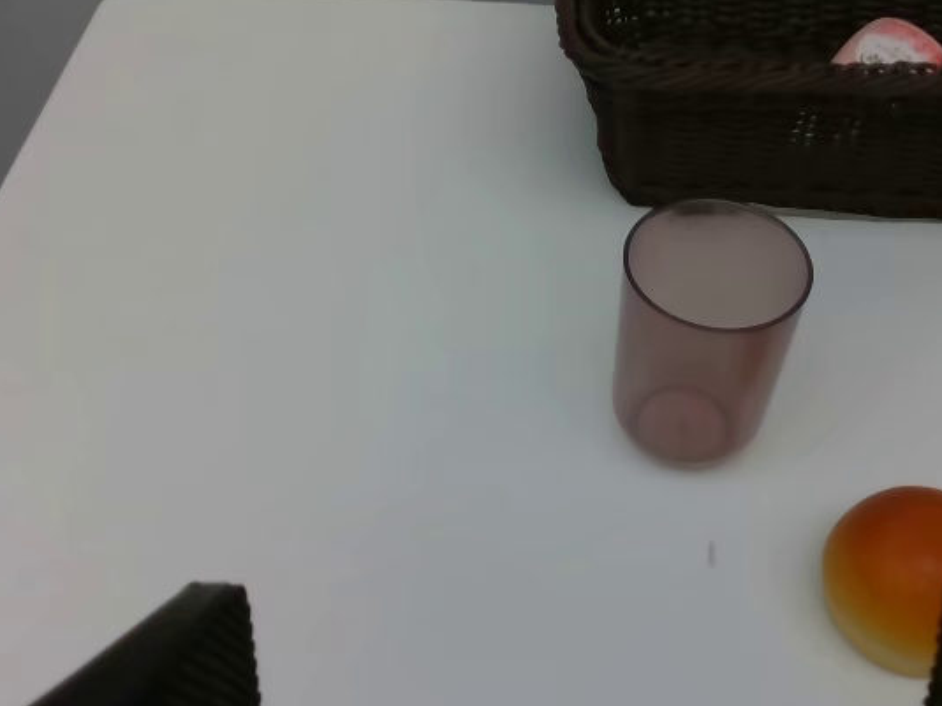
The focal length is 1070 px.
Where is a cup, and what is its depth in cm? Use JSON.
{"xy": [710, 335], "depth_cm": 38.0}
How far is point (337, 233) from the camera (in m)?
0.543
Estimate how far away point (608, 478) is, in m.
0.454
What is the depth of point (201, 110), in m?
0.602
